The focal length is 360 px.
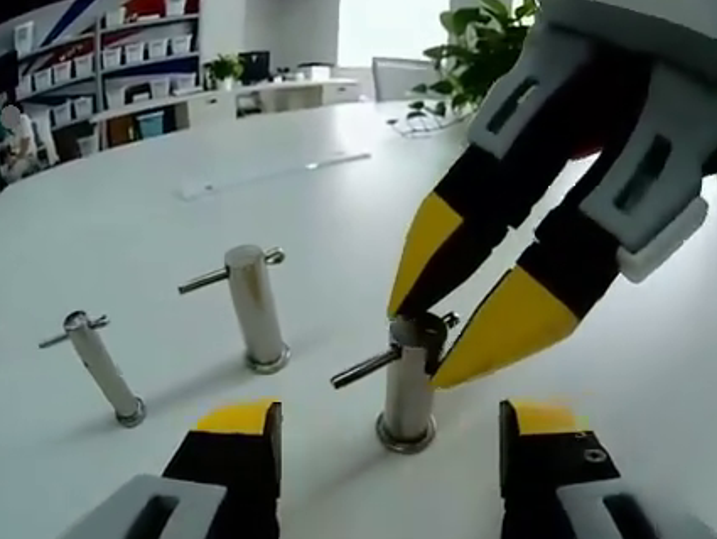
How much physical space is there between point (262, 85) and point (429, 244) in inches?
134.08

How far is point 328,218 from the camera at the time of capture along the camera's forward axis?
13.66 inches

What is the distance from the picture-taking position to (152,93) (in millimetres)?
3799

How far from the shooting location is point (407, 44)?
3.112 meters

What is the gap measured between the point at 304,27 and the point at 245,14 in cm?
100.4

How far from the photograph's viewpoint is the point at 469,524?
0.109 meters

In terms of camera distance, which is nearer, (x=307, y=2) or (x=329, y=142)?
(x=329, y=142)

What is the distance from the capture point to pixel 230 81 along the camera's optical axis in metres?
2.787

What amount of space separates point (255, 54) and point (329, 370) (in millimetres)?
3901

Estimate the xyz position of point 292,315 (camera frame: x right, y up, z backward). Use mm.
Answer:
(-42, -29, -223)

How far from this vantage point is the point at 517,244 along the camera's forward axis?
1.000 ft

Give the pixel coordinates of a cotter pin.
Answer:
(363, 369)

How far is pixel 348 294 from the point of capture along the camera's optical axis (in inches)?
9.55

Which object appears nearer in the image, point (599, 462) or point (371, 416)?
point (599, 462)

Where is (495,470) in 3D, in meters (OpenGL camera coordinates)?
(0.057, -0.089, -0.129)

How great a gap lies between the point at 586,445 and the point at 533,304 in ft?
0.141

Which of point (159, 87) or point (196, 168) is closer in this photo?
point (196, 168)

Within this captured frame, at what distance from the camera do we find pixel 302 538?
0.107 meters
